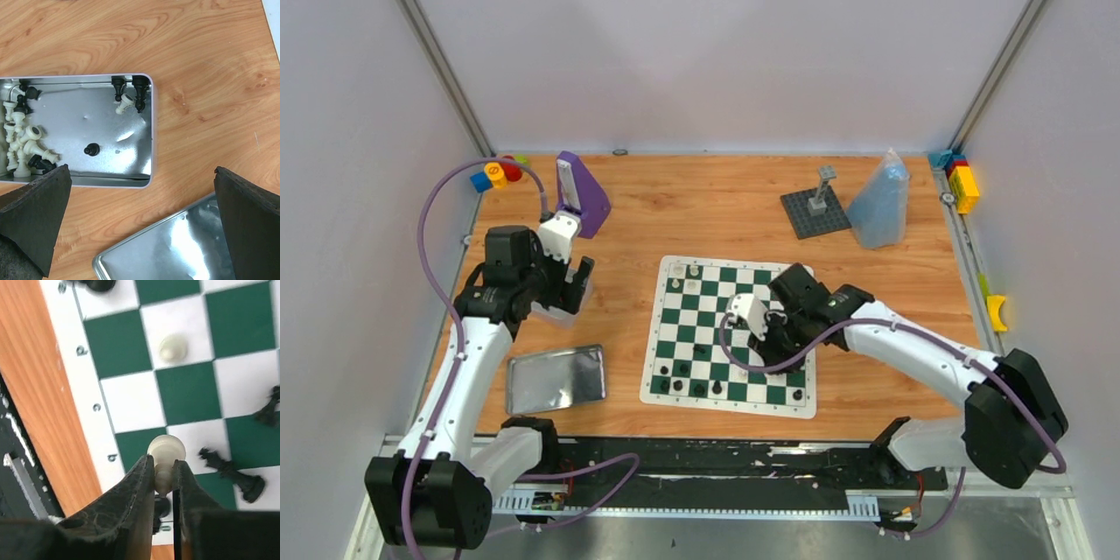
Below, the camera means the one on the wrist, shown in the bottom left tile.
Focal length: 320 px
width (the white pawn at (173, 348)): 0.016 m
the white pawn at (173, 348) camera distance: 0.186 m
